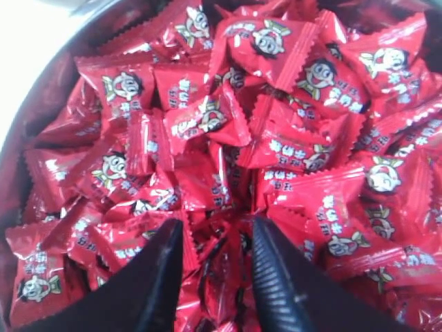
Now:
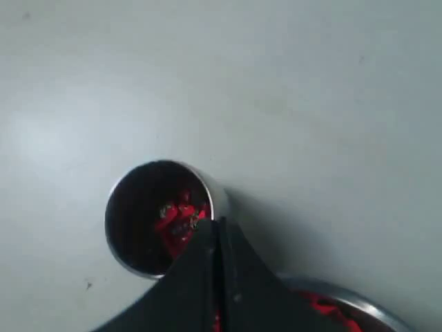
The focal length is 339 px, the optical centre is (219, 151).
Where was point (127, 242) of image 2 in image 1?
out of view
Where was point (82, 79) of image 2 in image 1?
out of view
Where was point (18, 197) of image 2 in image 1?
out of view
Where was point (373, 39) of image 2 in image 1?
out of view
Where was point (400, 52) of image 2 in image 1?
out of view
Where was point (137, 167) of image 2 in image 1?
out of view
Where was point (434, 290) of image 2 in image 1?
out of view
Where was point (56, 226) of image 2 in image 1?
out of view
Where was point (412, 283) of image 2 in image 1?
out of view
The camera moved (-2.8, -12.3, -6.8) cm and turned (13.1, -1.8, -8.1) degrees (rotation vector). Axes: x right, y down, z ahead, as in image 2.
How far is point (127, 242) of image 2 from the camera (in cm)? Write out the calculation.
Match in image 1: out of view, so can't triangulate
Estimated depth ≈ 21.0 cm
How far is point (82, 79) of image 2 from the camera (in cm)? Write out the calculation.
Match in image 1: out of view, so can't triangulate
Estimated depth ≈ 32.8 cm
